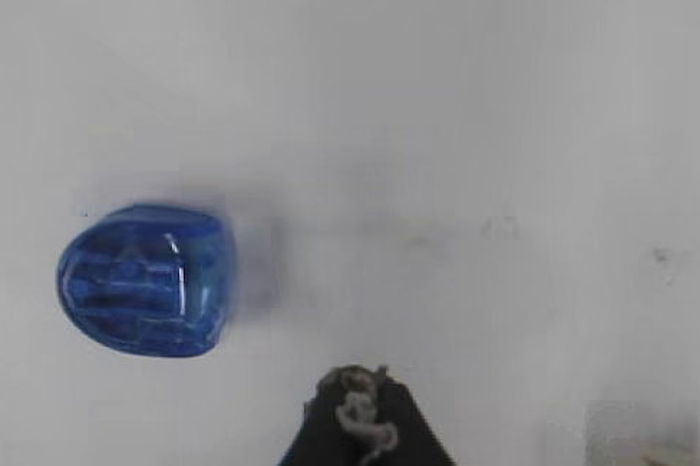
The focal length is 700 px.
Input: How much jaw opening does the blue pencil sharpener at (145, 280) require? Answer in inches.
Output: Roughly 1.7 in.
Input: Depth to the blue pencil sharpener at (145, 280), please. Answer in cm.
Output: About 17.7 cm from the camera.
